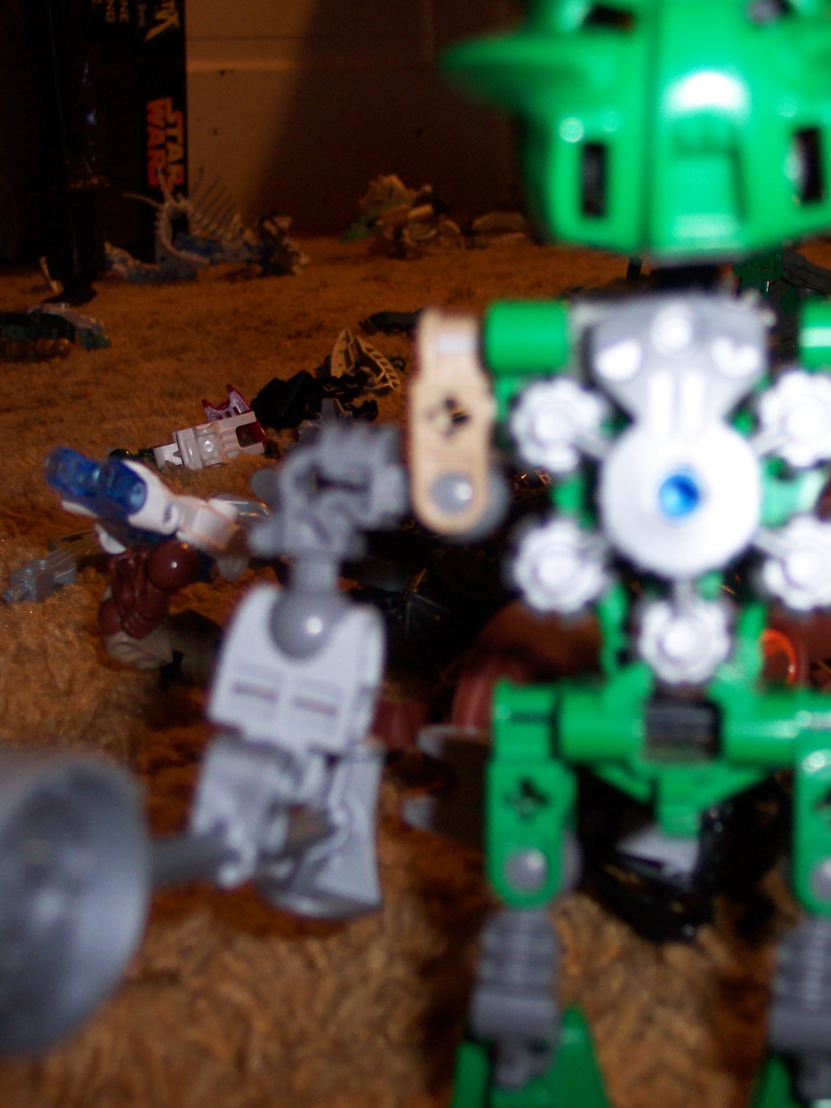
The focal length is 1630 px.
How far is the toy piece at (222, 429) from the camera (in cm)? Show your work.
Endpoints: (157, 465), (250, 409)
Physical size ≈ 3.9 cm
Size in the image = √((250 − 157)² + (465 − 409)²) = 109 px
Depth = focal length × physical size / size in the image = 1630 × 3.9 / 109 = 58.3 cm
